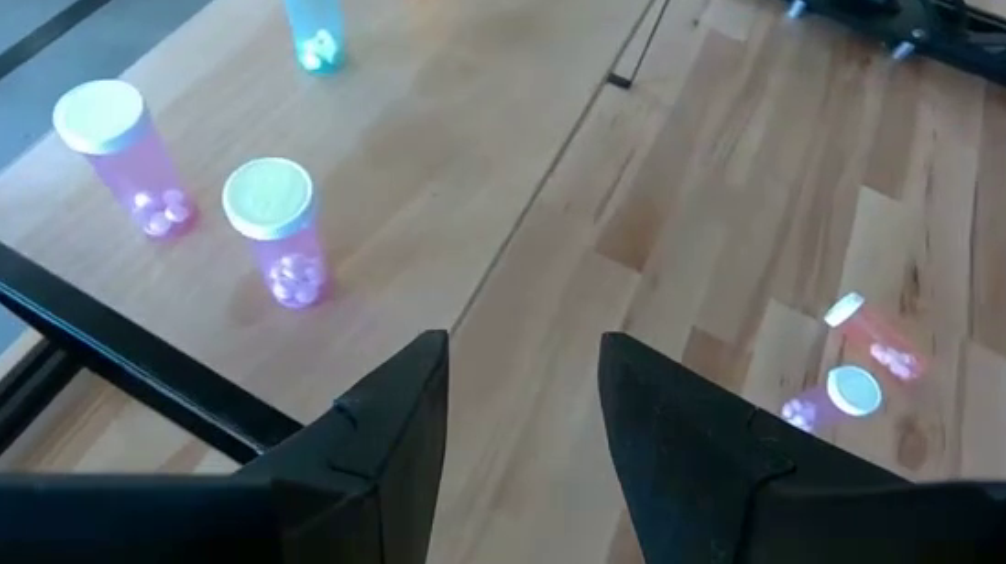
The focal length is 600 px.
Operator: If you use the white cap at (270, 207) as a reference, is the pink bottle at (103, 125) on the left or the right in the photo?
Robot: Left
Operator: Considering the gripper fingers open to 60 mm, is the white cap at (270, 207) too wide to fit between them?
Robot: Nope
Operator: In terms of width, is the pink bottle smaller than 40 mm?
Robot: Yep
